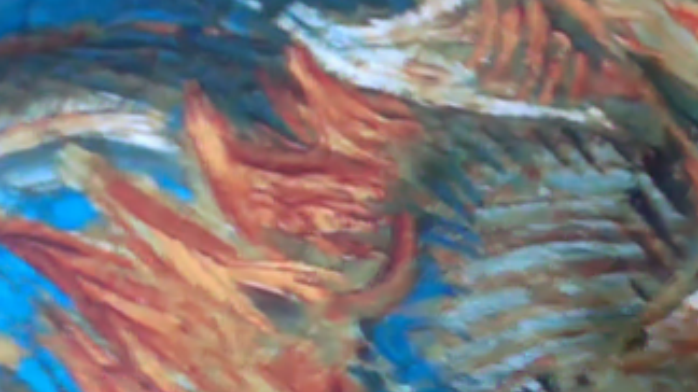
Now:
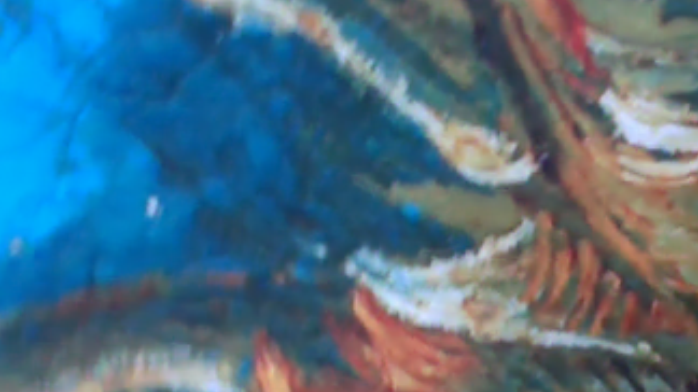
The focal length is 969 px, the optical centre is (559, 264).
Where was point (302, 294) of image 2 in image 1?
[236, 48]
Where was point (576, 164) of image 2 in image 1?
out of view
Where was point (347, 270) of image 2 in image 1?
[282, 25]
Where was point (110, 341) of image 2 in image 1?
[41, 88]
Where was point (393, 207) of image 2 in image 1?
out of view
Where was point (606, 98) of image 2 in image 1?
out of view
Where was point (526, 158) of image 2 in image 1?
out of view
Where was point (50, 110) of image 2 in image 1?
out of view
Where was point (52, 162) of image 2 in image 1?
out of view
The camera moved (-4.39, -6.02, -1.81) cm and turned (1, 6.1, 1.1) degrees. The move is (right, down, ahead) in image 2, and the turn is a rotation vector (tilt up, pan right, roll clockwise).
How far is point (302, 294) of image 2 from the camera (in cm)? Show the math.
In image 1: (236, 48)
Lens distortion: small
Corrected for the turn = (236, 48) rotated by (-1, -6.1, -1.1) degrees = (114, 64)
Disparity in y = 64 - 294 = -230 px
Pixels from centre = 64 - 264 = -200 px
Depth = (focal length × move down - pixels from centre × move ahead) / disparity = (969 × (-6.02) - (-200) × (-1.81)) / (-230) = (-5833.38 - 362) / (-230) = -6195.38 / (-230) = 26.9 cm
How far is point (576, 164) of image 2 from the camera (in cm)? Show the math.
In image 1: out of view, so can't triangulate
Estimated depth ≈ 27.8 cm
